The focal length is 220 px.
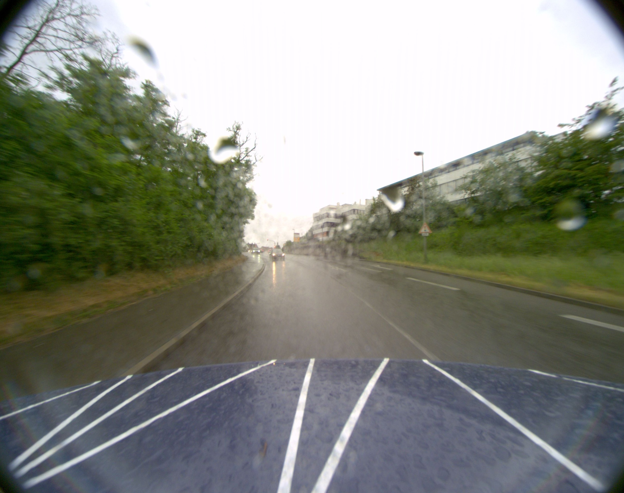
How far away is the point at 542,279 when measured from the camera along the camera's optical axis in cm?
721

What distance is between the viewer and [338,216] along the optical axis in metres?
79.1

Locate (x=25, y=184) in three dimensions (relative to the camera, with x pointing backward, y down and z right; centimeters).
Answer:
(-431, -127, -567)

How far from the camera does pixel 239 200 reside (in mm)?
20244

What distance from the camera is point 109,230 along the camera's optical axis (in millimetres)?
5848

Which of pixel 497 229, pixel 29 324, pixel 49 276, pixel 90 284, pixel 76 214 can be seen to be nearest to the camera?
pixel 29 324

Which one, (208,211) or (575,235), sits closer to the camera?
(575,235)

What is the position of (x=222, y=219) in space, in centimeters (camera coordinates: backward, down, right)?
(-1728, -235, -714)

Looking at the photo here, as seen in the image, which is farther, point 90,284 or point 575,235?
point 575,235

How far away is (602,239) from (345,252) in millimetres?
22568

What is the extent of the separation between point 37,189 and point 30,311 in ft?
8.04

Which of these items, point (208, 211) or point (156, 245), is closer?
point (156, 245)

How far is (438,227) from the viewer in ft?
70.7

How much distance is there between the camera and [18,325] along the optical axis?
3.77 m

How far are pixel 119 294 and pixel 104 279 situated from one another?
556 millimetres

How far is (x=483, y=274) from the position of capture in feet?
32.0

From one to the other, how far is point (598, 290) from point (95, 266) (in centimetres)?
1305

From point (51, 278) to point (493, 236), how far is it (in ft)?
63.8

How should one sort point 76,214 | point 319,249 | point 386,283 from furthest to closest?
point 319,249, point 386,283, point 76,214

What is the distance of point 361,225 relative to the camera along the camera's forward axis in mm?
32840

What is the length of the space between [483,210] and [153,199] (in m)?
21.7

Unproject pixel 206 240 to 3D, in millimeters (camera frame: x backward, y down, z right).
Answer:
(-12297, -498, -6002)

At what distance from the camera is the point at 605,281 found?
244 inches
